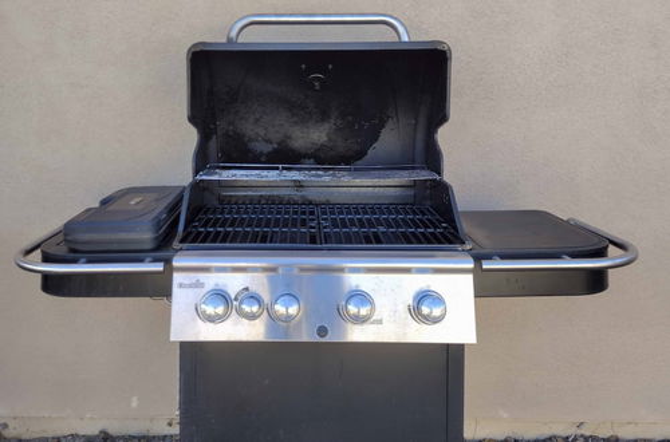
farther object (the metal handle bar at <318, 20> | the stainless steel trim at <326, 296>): The metal handle bar.
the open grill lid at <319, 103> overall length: 0.69 meters.
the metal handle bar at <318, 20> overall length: 0.45 meters.
